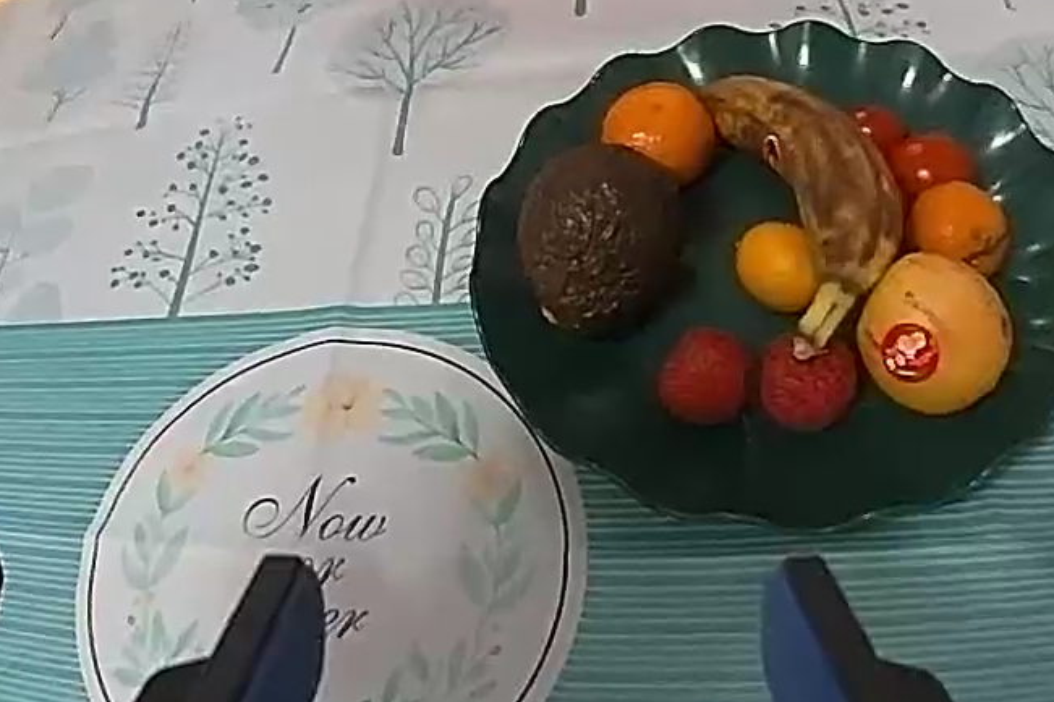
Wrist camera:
After swapping the positions of the dark avocado and the yellow stickered fruit at pixel (938, 334) in an editor, which side of the yellow stickered fruit at pixel (938, 334) is the dark avocado on, right or left?
[a] right
[b] left
a
Suppose the dark avocado and the yellow stickered fruit at pixel (938, 334) swapped positions. From the camera's view, which side of the dark avocado would the yellow stickered fruit at pixel (938, 334) sit on, left or right?
[a] left
[b] right
a
If the dark green scalloped plate at pixel (586, 392) were used as a stand-in for the size of the dark avocado, would that underestimate or overestimate the size of the dark avocado?
[a] underestimate
[b] overestimate
b
If the dark green scalloped plate at pixel (586, 392) were laid flat and centered on top of the dark avocado, would it overhang the edges?
[a] yes
[b] no
a
Ranking the objects by how close they appear to the image's bottom edge, closest first, does the yellow stickered fruit at pixel (938, 334) rank above the dark avocado?
[a] no
[b] yes
b
To drag a selection box from the center of the yellow stickered fruit at pixel (938, 334) to the center of the dark avocado in top-origin pixel coordinates, would the y displacement be negative or positive?
[a] negative
[b] positive
a
